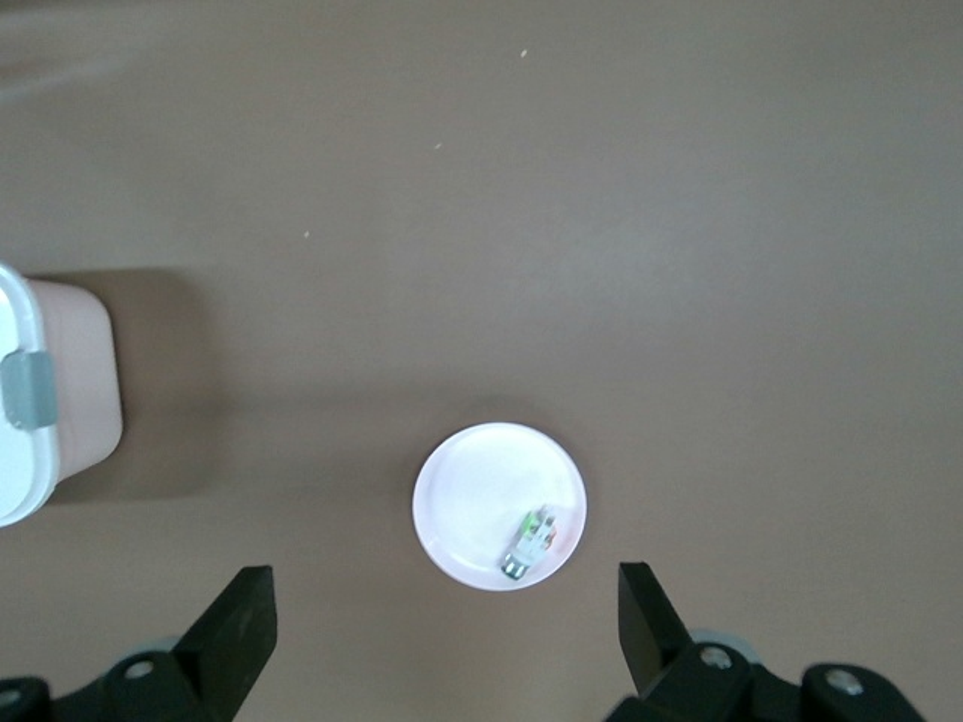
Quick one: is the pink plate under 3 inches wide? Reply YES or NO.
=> NO
